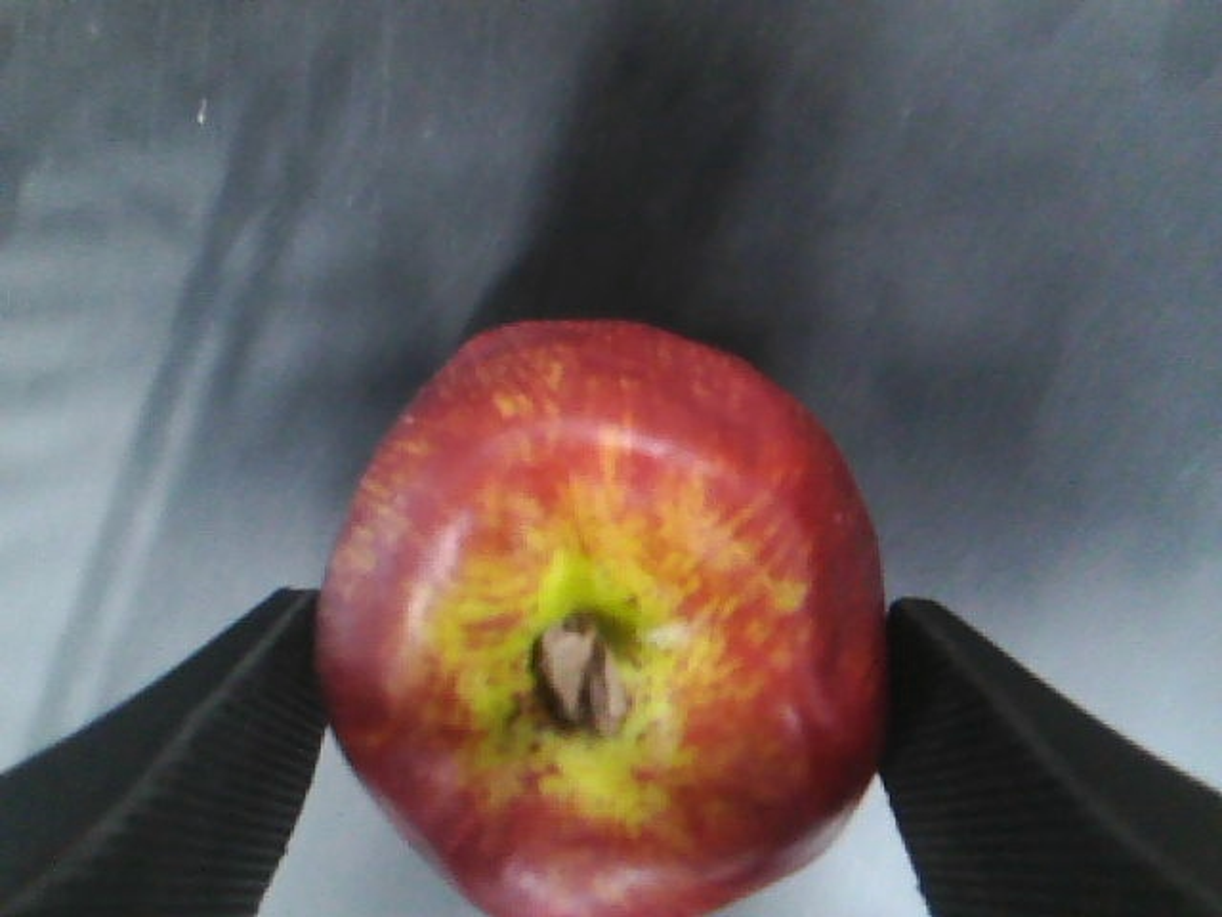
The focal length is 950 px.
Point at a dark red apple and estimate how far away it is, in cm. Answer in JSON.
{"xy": [600, 612], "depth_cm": 9.1}
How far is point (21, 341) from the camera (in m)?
0.16
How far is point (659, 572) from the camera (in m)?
0.09
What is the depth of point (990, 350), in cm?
15.6
